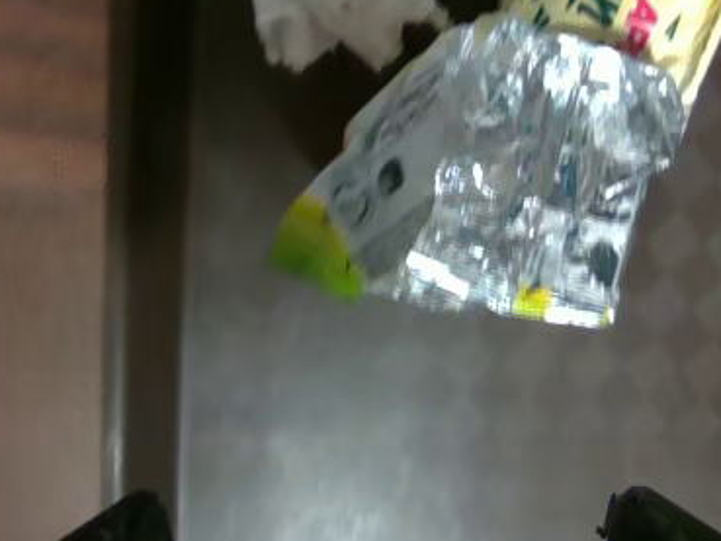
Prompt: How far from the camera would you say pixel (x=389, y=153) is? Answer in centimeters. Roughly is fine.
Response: approximately 12 cm

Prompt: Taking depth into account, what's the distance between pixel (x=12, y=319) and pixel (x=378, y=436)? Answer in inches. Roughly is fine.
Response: approximately 4 in

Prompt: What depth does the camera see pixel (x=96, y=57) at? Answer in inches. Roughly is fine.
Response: approximately 6 in

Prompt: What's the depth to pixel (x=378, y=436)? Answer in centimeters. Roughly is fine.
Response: approximately 17 cm

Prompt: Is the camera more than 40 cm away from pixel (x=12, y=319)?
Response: no

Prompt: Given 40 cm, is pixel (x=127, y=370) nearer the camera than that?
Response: yes

